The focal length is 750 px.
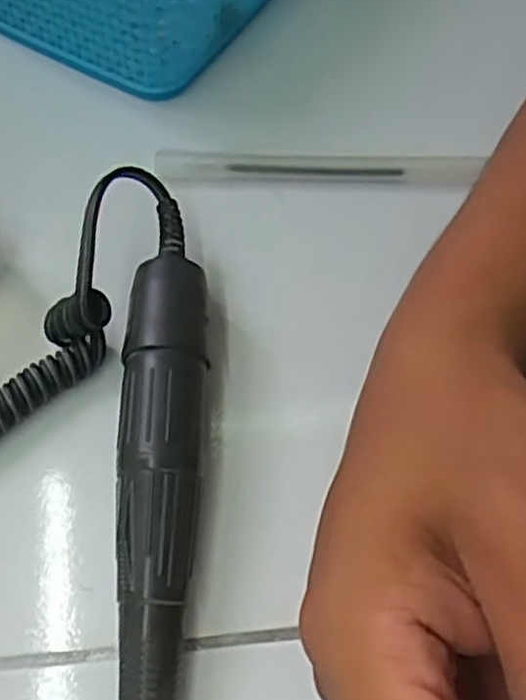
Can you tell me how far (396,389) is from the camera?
192 mm

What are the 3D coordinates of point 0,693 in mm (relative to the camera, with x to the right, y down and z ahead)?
(-78, 102, 217)

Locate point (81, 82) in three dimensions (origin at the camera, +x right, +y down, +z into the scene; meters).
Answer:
(-0.081, -0.120, 0.328)

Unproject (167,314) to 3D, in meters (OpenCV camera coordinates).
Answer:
(-0.031, -0.012, 0.240)

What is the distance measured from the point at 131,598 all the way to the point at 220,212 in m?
0.151

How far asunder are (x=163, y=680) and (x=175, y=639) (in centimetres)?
1.1

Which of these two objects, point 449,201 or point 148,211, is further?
point 449,201

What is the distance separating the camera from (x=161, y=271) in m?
0.249

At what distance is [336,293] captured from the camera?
0.282 m

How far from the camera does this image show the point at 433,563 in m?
0.157

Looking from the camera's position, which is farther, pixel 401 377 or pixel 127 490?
pixel 127 490

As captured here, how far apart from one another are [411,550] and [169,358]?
10.3cm

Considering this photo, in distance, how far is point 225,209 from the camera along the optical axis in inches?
11.54

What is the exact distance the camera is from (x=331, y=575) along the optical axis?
161mm

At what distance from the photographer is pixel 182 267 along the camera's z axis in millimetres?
253

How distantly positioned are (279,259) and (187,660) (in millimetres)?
145

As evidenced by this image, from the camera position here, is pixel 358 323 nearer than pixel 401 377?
No

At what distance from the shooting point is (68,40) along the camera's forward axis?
312 mm

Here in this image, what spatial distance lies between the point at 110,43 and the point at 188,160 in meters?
0.059

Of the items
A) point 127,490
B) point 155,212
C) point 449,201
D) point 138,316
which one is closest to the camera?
point 127,490

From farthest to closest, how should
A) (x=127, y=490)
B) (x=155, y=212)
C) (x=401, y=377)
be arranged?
(x=155, y=212) → (x=127, y=490) → (x=401, y=377)

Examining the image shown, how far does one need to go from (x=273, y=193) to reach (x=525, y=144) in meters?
0.095

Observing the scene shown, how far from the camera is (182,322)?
24.1 centimetres
